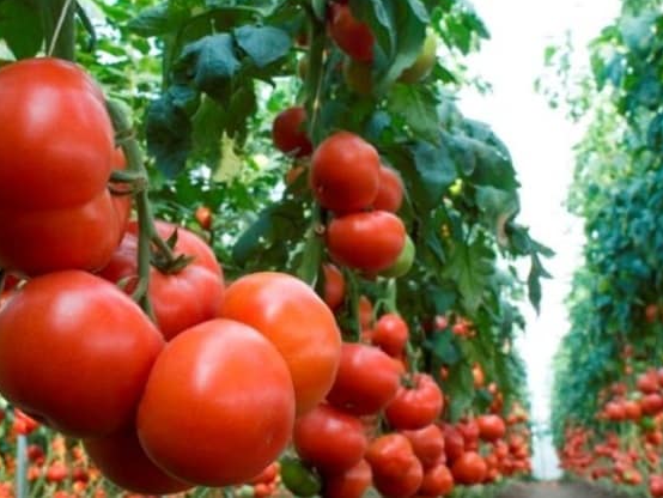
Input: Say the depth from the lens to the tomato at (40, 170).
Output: 61.0 cm.
